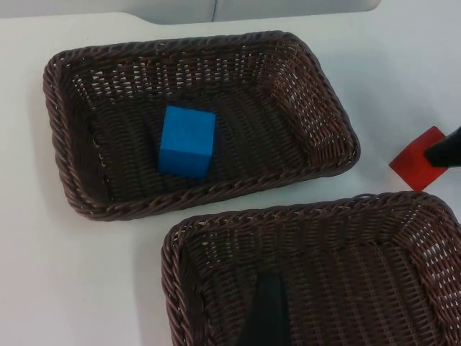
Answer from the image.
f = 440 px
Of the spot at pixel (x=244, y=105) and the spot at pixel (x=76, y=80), the spot at pixel (x=244, y=105) is lower.
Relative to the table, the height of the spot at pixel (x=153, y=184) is 16 mm.
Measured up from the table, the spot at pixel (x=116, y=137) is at 16 mm.
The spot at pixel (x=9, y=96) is 0 mm above the table.
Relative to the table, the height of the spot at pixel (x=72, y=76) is 55 mm.
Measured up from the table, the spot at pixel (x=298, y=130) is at 21 mm.
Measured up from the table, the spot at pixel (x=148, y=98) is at 18 mm.
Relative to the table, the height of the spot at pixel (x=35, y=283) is 0 mm.
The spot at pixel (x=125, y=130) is 15 mm above the table.
